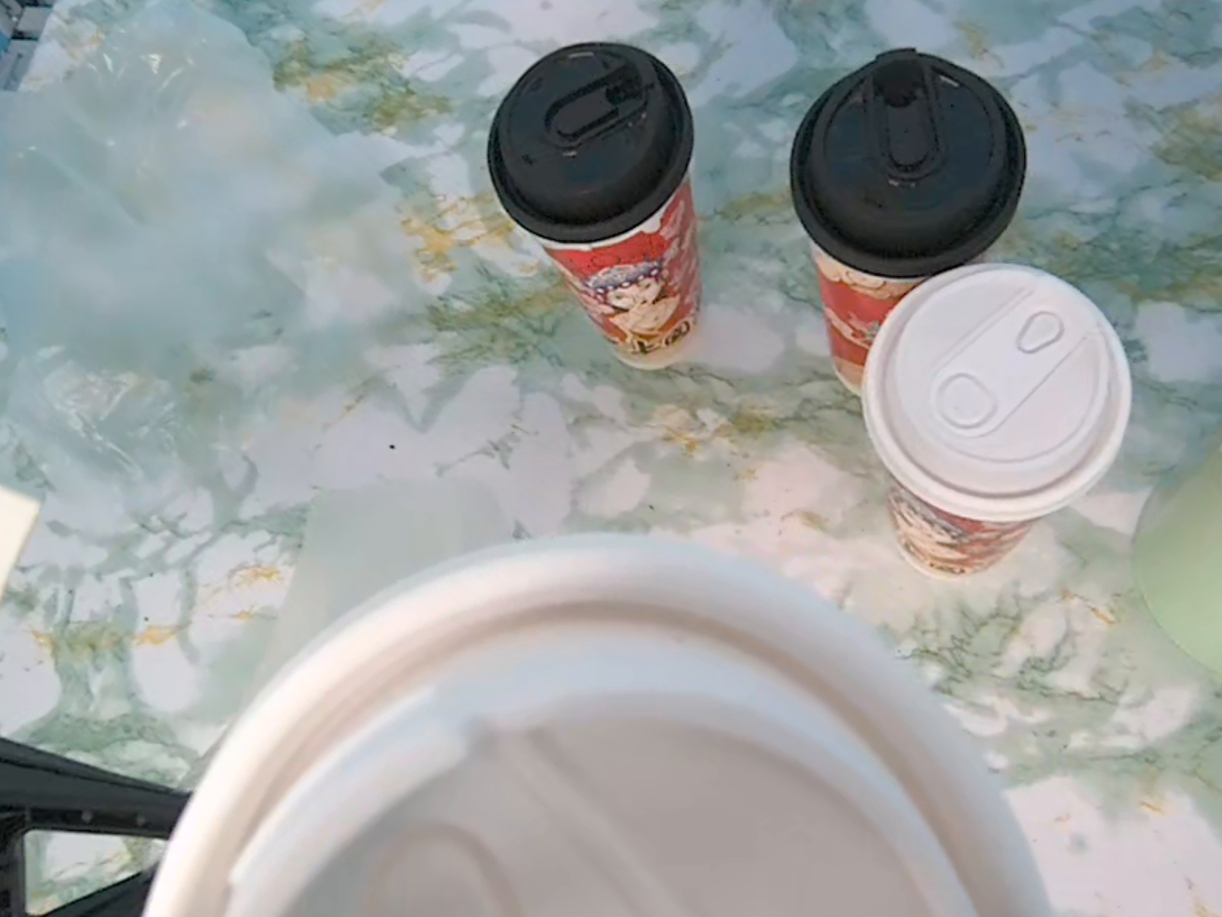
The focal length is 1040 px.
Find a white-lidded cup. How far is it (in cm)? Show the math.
Location: (999, 362)
Opposite edges: (964, 268), (1032, 524)
Apparent span = √((1032 − 964)² + (524 − 268)²) = 265 px
Physical span ≈ 8.8 cm
Distance from the camera = focal length × physical span ÷ apparent span = 1040 × 8.8 ÷ 265 = 34.5 cm
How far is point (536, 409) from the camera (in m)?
0.59
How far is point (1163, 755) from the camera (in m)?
0.47
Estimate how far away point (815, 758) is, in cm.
8.8
